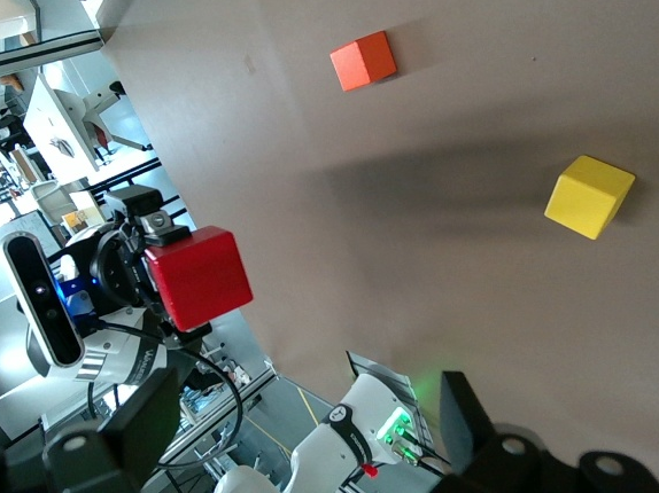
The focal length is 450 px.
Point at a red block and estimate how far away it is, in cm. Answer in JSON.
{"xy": [362, 62], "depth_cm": 50.4}
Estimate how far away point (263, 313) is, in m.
1.337
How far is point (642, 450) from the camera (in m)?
0.537
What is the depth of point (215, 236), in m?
0.341
